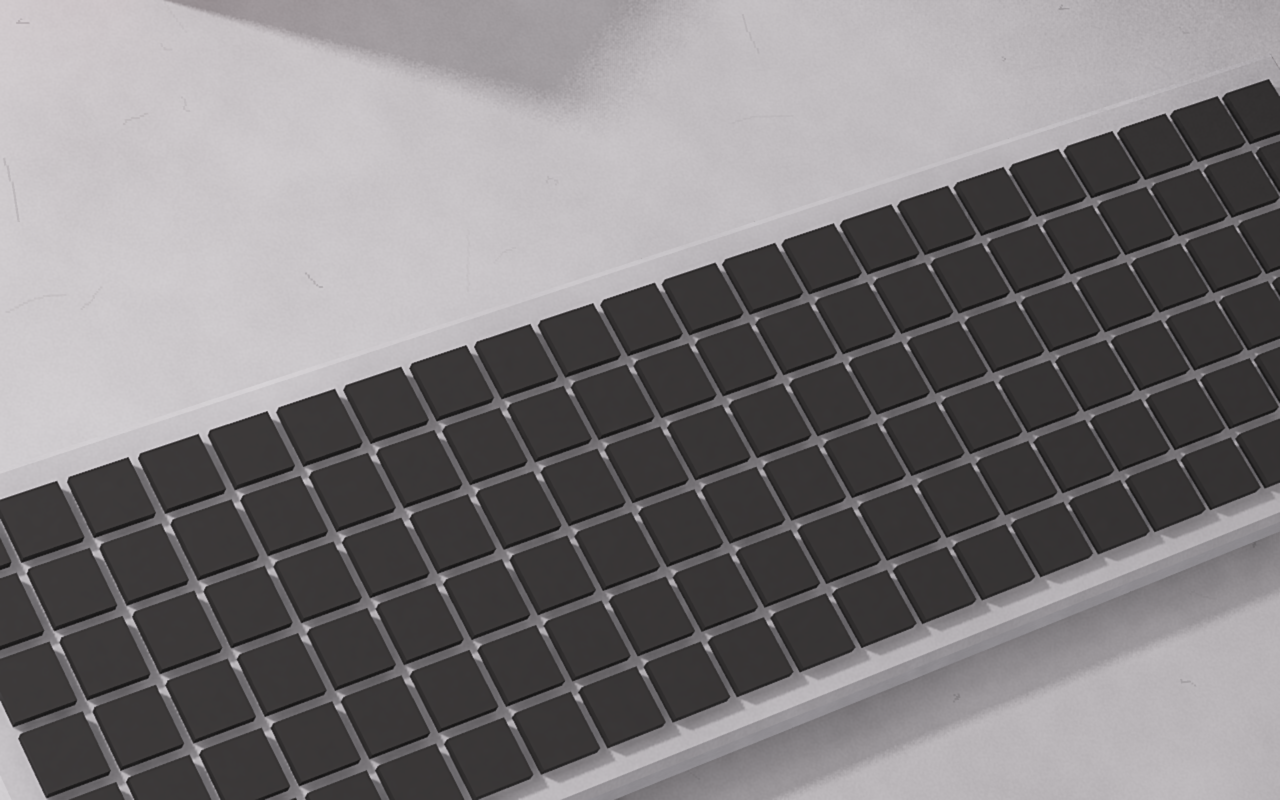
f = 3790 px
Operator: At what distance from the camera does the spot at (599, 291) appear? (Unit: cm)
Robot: 98.5 centimeters, roughly.
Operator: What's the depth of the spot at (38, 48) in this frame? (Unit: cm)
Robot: That's 98.6 centimeters.
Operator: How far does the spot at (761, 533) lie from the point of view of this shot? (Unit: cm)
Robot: It's 96.5 centimeters away.
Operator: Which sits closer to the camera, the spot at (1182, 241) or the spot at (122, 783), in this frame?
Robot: Going with the spot at (122, 783).
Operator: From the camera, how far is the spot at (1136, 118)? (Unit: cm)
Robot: Looks like 106.5 centimeters.
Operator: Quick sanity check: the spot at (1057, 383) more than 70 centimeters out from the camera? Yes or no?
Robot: yes
